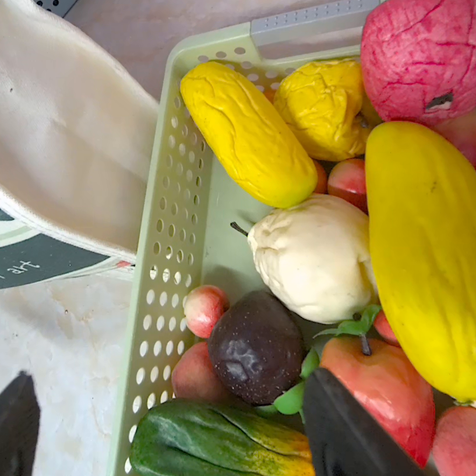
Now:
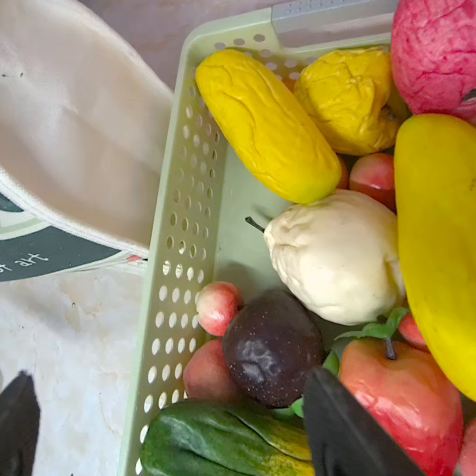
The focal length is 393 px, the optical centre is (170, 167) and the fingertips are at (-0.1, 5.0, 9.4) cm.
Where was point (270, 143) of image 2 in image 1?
[249, 151]
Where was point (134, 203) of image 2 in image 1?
[122, 210]
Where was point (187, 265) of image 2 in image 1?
[175, 270]
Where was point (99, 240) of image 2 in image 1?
[87, 246]
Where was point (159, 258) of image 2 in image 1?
[146, 264]
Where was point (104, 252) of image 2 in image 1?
[93, 258]
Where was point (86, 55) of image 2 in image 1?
[73, 70]
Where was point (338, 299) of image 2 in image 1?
[316, 298]
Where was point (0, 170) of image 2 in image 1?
out of view
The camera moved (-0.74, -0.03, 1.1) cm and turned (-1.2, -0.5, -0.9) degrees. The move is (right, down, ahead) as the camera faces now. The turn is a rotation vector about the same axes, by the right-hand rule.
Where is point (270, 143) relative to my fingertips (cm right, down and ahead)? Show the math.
Same point in image 1: (249, 151)
Lens distortion: small
Without the rotation = (249, 151) rotated by (1.2, 0.5, 0.9) degrees = (253, 144)
Disparity in x = 253 − 270 = -17 px
Pixels from centre = 253 − 170 = 83 px
Depth = (focal length × move right − pixels from centre × move ahead) ÷ disparity = (393 × (-0.74) − 83 × 1.1) ÷ (-17) = (-290.82 − 91.3) ÷ (-17) = -382.12 ÷ (-17) = 22.5 cm
Right of the camera = (x − centre x) × depth ÷ focal length = (270 − 170) × 22.5 ÷ 393 = 5.7 cm
Down from the camera = (y − centre y) × depth ÷ focal length = (143 − 167) × 22.5 ÷ 393 = -1.4 cm
From the fingertips = (right, down, depth) − fingertips = (5.7, -1.4, 22.5) − (-0.1, 5.0, 9.4) = (5.8, -6.4, 13.1) cm
Between the fingers? no
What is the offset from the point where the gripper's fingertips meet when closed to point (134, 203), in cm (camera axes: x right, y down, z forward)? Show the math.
Same point in image 1: (122, 210)
Lens distortion: small
Without the rotation = (122, 210) rotated by (1.2, 0.5, 0.9) degrees = (125, 201)
Disparity in x = 125 − 134 = -9 px, too small to triangulate
Depth ≈ 25.7 cm
Right of the camera ≈ -2.3 cm
Down from the camera ≈ 2.2 cm
From the fingertips = (right, down, depth) − fingertips = (-2.3, 2.2, 25.7) − (-0.1, 5.0, 9.4) = (-2.2, -2.8, 16.3) cm
Between the fingers? no
